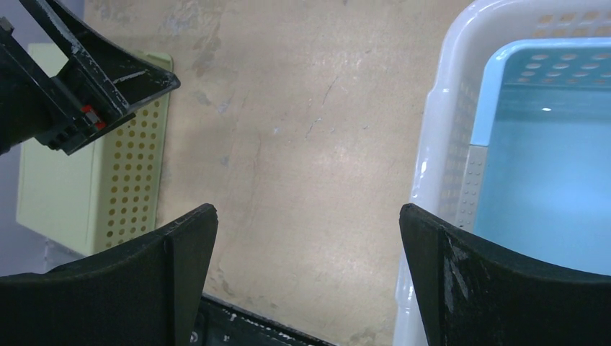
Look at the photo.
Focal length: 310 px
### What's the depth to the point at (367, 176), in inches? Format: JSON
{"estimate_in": 12.6}

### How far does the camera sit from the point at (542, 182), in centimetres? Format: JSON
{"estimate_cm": 25.3}

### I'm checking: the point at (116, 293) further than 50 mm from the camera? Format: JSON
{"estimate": true}

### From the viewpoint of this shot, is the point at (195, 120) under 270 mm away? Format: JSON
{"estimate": false}

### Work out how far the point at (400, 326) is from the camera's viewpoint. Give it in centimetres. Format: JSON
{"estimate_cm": 20.3}

